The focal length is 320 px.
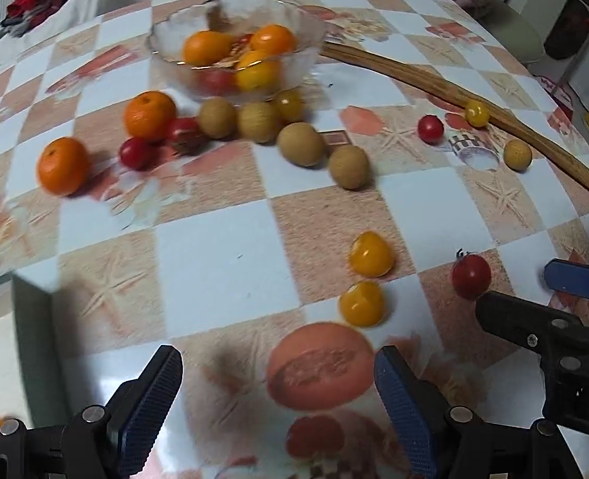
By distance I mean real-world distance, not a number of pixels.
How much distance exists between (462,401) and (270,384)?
101 millimetres

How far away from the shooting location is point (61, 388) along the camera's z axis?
11.4 cm

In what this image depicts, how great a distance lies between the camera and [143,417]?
71mm

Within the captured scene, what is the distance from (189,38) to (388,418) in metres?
0.28

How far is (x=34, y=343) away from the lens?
4.19 inches

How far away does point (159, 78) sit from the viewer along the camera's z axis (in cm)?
22.6

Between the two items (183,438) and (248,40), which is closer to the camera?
(183,438)

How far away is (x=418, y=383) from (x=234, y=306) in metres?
0.09

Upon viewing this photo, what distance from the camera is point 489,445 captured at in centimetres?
5.4

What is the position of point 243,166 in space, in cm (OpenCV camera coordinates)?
(-3.0, -4.4, 18.7)

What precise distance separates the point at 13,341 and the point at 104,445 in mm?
132

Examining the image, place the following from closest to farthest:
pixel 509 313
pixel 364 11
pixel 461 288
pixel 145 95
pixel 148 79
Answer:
1. pixel 509 313
2. pixel 461 288
3. pixel 145 95
4. pixel 148 79
5. pixel 364 11

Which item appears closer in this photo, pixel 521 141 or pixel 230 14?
pixel 521 141

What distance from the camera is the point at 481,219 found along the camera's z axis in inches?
7.25

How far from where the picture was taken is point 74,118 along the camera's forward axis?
20.4 centimetres

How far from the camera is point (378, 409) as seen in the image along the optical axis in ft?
0.43

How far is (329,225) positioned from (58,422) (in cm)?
17.3

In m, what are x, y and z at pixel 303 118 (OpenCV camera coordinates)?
(0.007, -0.083, 0.209)

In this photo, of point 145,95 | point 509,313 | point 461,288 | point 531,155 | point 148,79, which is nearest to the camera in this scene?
point 509,313

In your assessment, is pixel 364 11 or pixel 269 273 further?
pixel 364 11

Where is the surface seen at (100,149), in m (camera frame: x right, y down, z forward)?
(-0.136, -0.067, 0.189)

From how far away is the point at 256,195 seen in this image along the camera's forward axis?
0.18 metres

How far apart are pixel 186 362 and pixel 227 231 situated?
0.232ft
